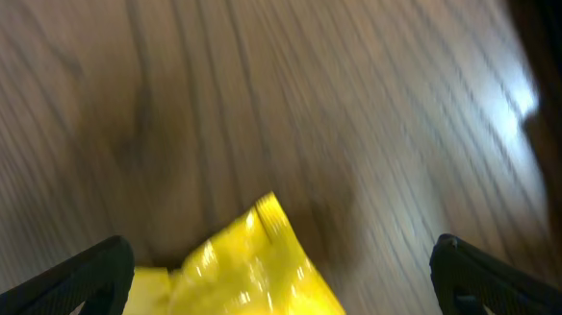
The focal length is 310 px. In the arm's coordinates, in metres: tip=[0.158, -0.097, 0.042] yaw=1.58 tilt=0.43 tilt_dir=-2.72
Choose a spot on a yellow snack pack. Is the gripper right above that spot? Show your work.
Yellow snack pack: pixel (247, 278)
Where the gripper would land: (299, 216)
Gap right in the picture ~ -0.021 m
Gap up in the picture ~ -0.025 m
Picture right, in the arm's axes = (cos(yaw), sin(yaw)) = (cos(1.58), sin(1.58)) = (-0.009, 1.000)
Picture up, in the arm's axes = (-sin(yaw), cos(yaw)) = (-1.000, -0.009)
Move = gap right * picture right + gap up * picture up = -0.021 * (-0.009, 1.000) + (-0.025) * (-1.000, -0.009) = (0.025, -0.021) m
Target = tip + move = (0.158, -0.097) + (0.025, -0.021) = (0.183, -0.118) m
Distance to move = sqrt(0.025**2 + (-0.021)**2) = 0.033 m
Lined up (within 0.02 m)? 0.033 >= 0.02, so no
